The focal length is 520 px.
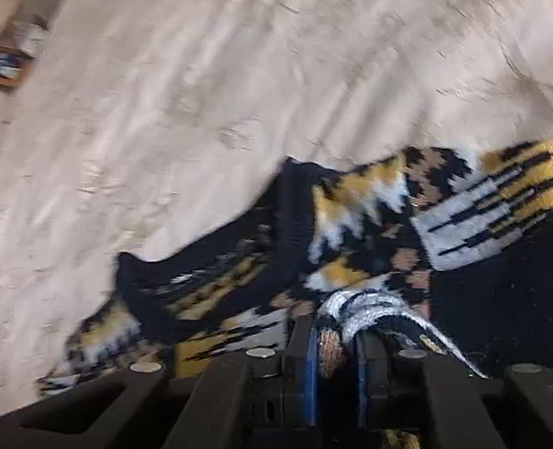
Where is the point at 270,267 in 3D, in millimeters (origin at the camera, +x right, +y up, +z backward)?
(-3, -24, -289)

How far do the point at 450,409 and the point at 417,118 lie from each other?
0.21 m

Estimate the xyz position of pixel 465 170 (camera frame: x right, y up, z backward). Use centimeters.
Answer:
(8.6, 2.5, -22.9)

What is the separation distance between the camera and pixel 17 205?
75.0 centimetres

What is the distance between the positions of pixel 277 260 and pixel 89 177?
1.174ft

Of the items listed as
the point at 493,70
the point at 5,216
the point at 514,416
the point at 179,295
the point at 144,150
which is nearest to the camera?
the point at 514,416

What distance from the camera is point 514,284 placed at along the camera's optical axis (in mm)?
180

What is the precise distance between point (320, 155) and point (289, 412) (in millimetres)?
226

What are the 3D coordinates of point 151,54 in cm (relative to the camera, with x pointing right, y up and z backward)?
(-15.6, 20.6, -60.6)

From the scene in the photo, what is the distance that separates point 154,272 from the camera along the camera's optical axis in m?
0.39

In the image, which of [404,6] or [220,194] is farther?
[220,194]

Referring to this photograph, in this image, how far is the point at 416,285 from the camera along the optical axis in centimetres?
21.4

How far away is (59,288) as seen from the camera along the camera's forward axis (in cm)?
50.5

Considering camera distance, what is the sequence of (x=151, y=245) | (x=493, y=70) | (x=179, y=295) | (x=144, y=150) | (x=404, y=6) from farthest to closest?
(x=144, y=150) → (x=151, y=245) → (x=179, y=295) → (x=404, y=6) → (x=493, y=70)

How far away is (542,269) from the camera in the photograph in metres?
0.17

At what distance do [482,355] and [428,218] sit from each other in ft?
0.23

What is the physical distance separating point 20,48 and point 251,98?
1.65 m

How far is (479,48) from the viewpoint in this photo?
0.25 metres

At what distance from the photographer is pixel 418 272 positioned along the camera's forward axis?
0.710ft

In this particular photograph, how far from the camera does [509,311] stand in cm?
17.7

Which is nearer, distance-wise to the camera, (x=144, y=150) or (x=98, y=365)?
(x=98, y=365)

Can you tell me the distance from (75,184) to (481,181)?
0.51m
